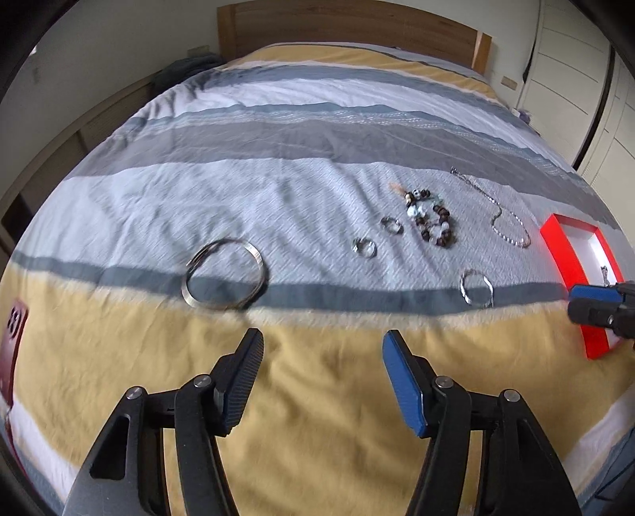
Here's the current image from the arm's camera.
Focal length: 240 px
**What's the depth to the spot at pixel column 376, row 257 in m? Round it.**
0.20 m

**Depth to the spot at pixel column 241, row 151, please. (in m) Round it.**
0.30 m

**dist the spot at pixel column 254, row 236 to the spot at pixel column 449, row 222 in m? Round it.**
0.20 m

**What distance is the spot at pixel column 387, row 394 from the camera at in m? Round it.**
0.14 m

**What's the distance to the spot at pixel column 476, row 226 from the camera position in m? Round it.**
0.23 m

**the spot at pixel column 254, row 236 further than 0.4 m from cam**
No

**So how far away from us is the spot at pixel column 449, row 222 in this picture in m? Round it.**
0.23 m

**Please tell me the depth of the spot at pixel column 237, row 104 as seen from the camera. (in m) Round it.**
0.44 m

